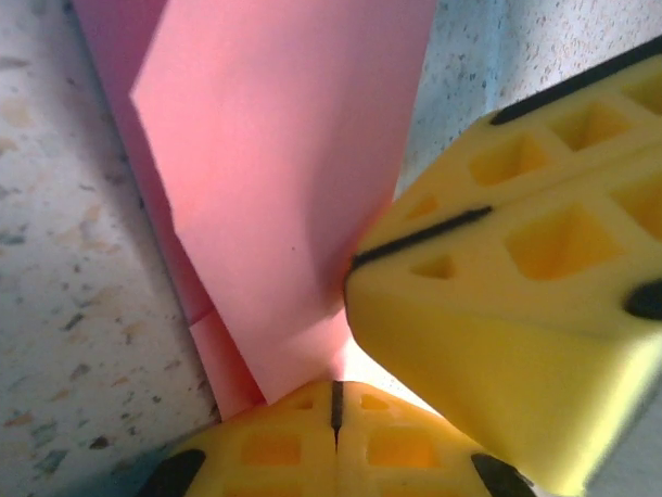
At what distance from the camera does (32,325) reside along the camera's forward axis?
1.85 inches

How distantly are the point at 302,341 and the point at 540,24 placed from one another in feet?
0.406

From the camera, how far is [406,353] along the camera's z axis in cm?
6.0

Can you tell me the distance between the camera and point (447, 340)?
0.053 metres

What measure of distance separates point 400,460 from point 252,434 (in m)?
0.026

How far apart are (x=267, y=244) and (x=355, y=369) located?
0.049 metres

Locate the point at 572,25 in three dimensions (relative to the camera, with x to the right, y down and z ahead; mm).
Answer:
(88, -81, 152)

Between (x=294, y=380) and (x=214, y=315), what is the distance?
26 mm

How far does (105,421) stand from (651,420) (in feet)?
0.216

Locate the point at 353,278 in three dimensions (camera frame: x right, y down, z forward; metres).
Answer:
(0.003, 0.004, 0.062)

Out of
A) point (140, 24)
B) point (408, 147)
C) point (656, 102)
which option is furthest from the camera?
point (408, 147)

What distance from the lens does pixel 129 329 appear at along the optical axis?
5.6 centimetres

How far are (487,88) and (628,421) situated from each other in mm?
95

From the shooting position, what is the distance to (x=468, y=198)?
0.061 meters

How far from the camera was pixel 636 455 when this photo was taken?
0.048 m

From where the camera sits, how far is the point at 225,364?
68 mm

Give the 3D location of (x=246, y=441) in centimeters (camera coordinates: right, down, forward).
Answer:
(-1.4, 3.1, 6.8)

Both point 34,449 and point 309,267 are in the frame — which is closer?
point 34,449

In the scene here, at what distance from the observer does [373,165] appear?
0.074 meters

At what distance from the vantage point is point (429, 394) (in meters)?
0.062

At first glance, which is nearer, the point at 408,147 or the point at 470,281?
the point at 470,281

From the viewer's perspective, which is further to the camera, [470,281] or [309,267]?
[309,267]

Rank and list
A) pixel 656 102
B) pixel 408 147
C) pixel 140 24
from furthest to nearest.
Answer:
1. pixel 408 147
2. pixel 656 102
3. pixel 140 24
